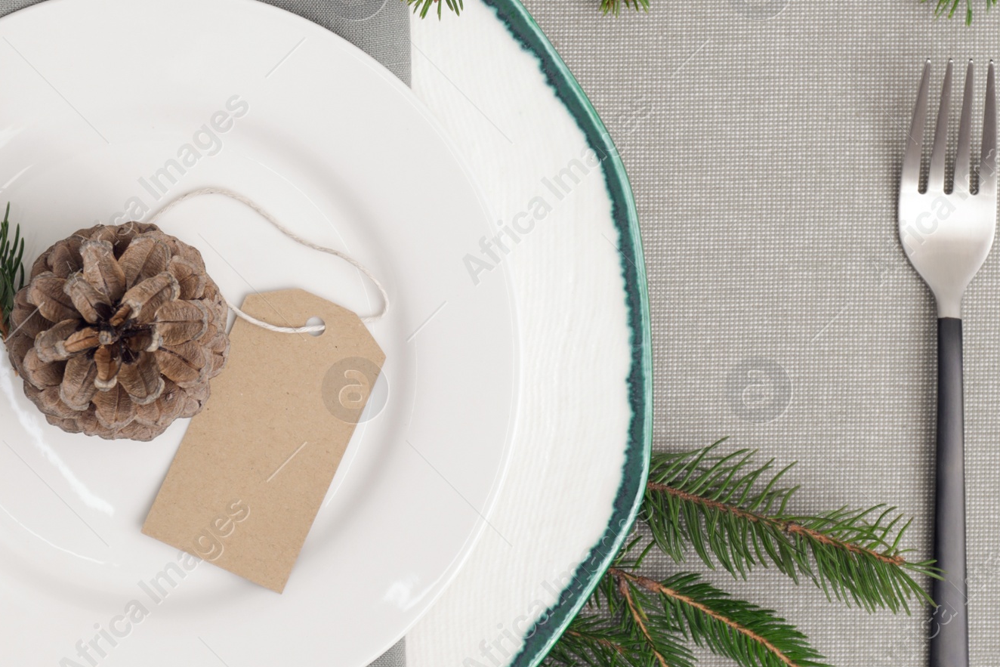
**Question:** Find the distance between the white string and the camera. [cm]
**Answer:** 37.9 cm.

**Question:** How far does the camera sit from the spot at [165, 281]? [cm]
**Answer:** 34.4 cm.

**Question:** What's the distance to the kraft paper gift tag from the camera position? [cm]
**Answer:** 37.4 cm.

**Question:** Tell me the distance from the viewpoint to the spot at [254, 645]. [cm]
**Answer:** 36.9 cm.

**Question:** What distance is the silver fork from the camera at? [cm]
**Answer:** 40.6 cm.

